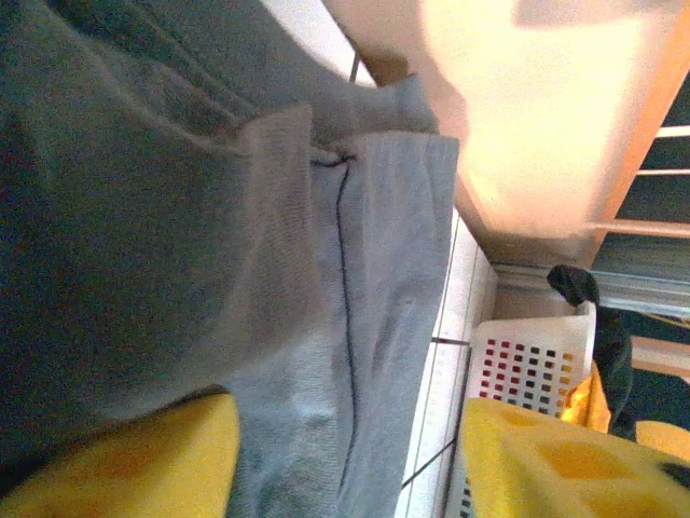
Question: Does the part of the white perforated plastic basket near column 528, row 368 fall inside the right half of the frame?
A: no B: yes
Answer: B: yes

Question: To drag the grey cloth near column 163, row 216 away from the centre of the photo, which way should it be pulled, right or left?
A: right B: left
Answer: B: left

